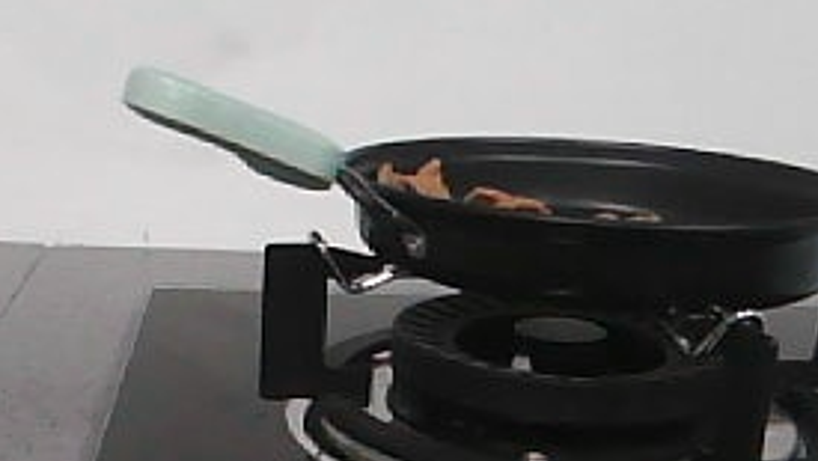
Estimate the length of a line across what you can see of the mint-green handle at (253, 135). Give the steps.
Actual size ≈ 6.3 cm
Endpoints: (128, 76), (338, 176)
Size in pixels = √((338 - 128)² + (176 - 76)²) = 233 px
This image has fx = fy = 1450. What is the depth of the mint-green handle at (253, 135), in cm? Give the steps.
Distance from the camera = focal length · actual size / size in pixels = 1450 · 6.3 / 233 = 39.2 cm
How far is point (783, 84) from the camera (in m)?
0.72
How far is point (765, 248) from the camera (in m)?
0.39
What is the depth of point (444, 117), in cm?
72.3
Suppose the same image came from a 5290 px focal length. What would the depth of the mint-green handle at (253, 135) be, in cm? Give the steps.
Distance from the camera = focal length · actual size / size in pixels = 5290 · 6.3 / 233 = 143.0 cm
